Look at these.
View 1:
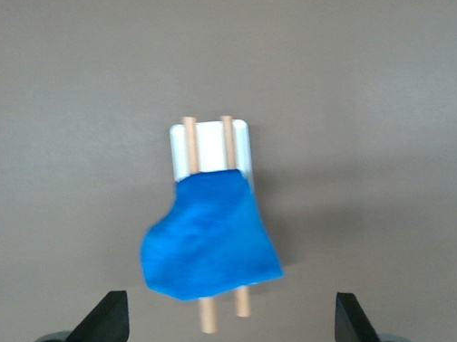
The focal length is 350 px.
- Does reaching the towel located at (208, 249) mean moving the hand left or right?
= left
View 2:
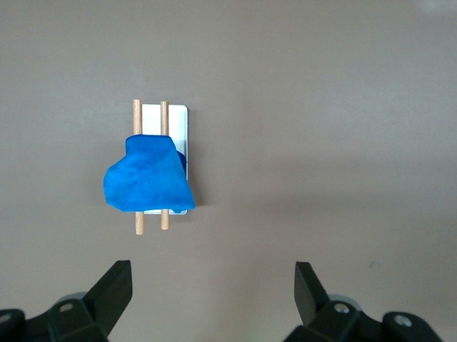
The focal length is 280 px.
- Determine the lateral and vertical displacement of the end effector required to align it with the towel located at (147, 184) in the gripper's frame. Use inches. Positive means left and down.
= [5.3, -0.7]
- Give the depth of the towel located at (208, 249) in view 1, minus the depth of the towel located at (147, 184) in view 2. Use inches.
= -4.2
